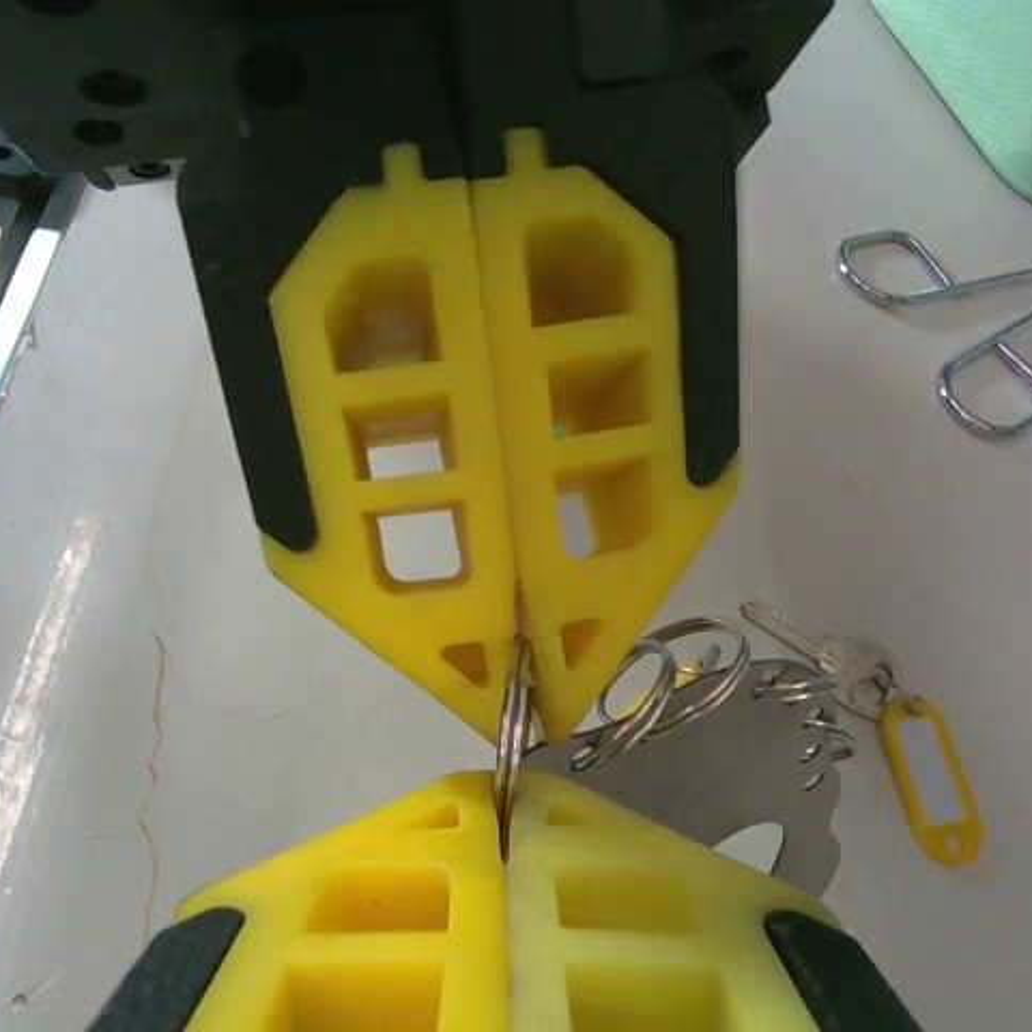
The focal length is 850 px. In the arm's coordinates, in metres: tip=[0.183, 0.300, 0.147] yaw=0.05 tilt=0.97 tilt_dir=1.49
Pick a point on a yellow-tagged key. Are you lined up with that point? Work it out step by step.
Yellow-tagged key: at (927, 785)
Going straight down, the gripper lands at: (395, 895)
Error right in the image ~ 0.154 m
Error up in the image ~ 0.033 m
Image right, in the arm's axes = (cos(yaw), sin(yaw)) = (cos(0.05), sin(0.05)) = (0.999, 0.050)
Image up, in the arm's axes = (-sin(yaw), cos(yaw)) = (-0.050, 0.999)
Move = error right * image right + error up * image up = 0.154 * (0.999, 0.050) + 0.033 * (-0.050, 0.999) = (0.152, 0.041) m
Target = tip + move = (0.183, 0.300) + (0.152, 0.041) = (0.335, 0.341) m
Distance to move = sqrt(0.152**2 + 0.041**2) = 0.157 m
Lined up (within 0.02 m)? 0.157 >= 0.02, so no
